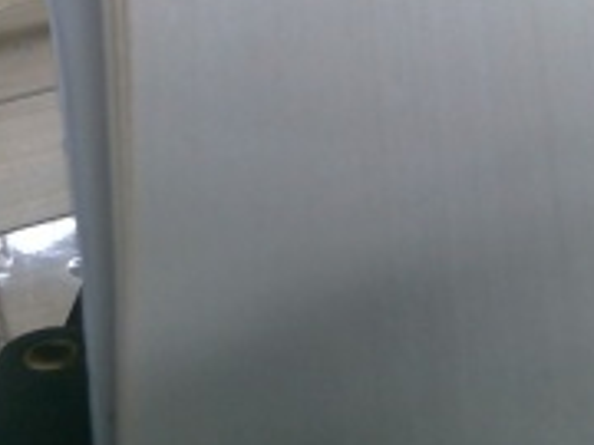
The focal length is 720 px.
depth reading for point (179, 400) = 6.1 centimeters
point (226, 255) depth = 6.1 centimeters
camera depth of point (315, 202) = 6.2 centimeters
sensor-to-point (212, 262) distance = 6.1 centimeters
